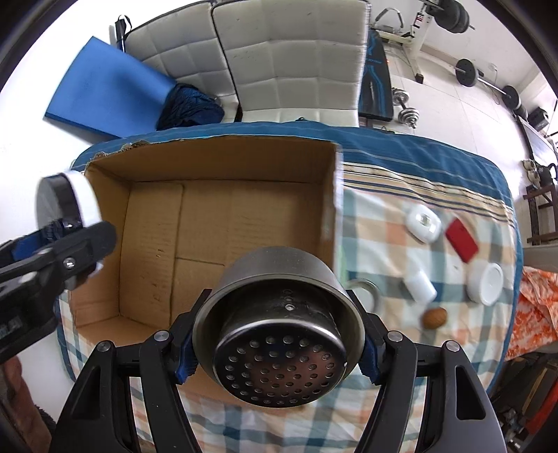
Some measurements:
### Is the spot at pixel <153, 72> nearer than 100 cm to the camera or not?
yep

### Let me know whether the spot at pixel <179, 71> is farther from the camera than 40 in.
nope

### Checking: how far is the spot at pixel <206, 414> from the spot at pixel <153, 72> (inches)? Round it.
About 38 in.

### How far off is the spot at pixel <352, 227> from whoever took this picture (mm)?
Estimated at 268 mm.

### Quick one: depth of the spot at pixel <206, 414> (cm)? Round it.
Maybe 26 cm.

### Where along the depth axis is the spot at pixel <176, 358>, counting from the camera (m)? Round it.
I'd estimate 0.06 m.

